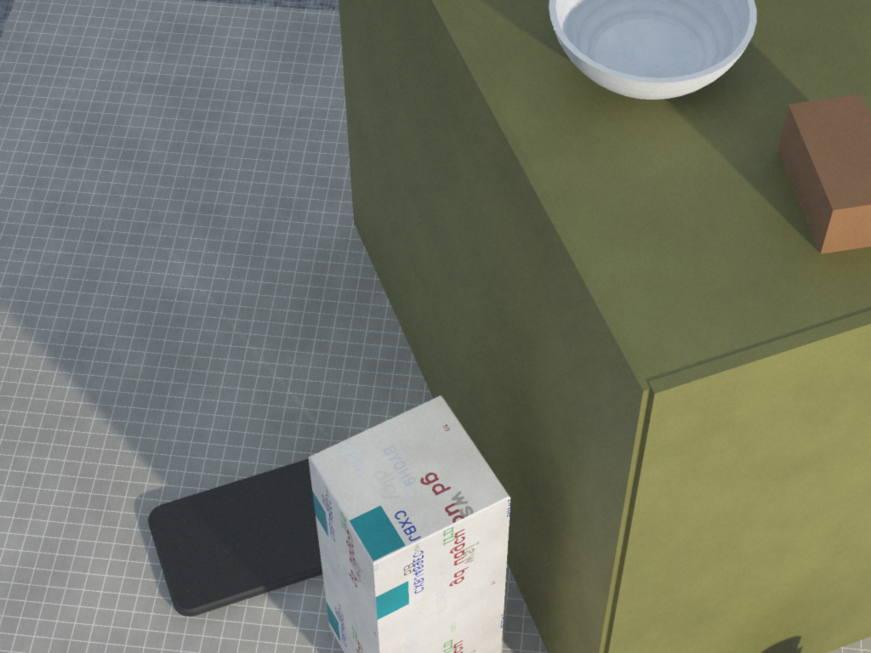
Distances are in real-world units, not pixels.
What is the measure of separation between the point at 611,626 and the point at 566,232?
0.735 ft

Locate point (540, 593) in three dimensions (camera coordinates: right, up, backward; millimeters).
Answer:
(59, -150, -947)

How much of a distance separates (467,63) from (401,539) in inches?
8.91

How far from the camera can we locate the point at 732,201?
0.724 meters

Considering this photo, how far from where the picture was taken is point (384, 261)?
110.0cm

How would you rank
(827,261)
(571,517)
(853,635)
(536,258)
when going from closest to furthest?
1. (827,261)
2. (536,258)
3. (571,517)
4. (853,635)

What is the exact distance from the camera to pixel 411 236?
99.9 centimetres

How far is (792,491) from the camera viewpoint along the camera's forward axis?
78.4 centimetres

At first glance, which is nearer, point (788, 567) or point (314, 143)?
point (788, 567)

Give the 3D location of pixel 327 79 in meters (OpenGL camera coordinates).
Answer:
(-0.080, 0.183, -1.247)

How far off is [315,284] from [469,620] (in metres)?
0.313

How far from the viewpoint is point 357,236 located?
115.8cm

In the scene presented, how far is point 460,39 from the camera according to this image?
783 millimetres

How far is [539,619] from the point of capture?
970 mm

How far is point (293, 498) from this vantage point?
102.7 cm

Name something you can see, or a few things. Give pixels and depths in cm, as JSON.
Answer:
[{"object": "bowl", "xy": [653, 42], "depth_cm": 77.6}]

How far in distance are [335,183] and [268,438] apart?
8.46 inches

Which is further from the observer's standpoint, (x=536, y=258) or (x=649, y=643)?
(x=649, y=643)
